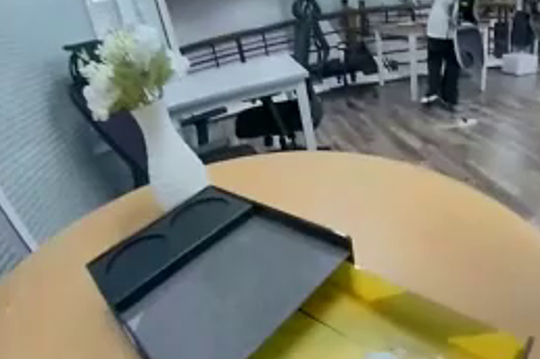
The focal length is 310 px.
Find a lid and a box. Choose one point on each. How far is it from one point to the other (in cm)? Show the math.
Lid: at (224, 282), depth ≈ 30.2 cm
Box: at (430, 324), depth ≈ 27.3 cm
Offset across the image ≈ 20.0 cm
Depth offset = 30.2 − 27.3 = 2.9 cm
Distance = √(offset across the image² + depth offset²) = √(20.0² + 2.9²) = 20.2 cm
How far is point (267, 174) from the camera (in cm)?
63.2
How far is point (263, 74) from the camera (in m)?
1.654
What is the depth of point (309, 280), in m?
0.289
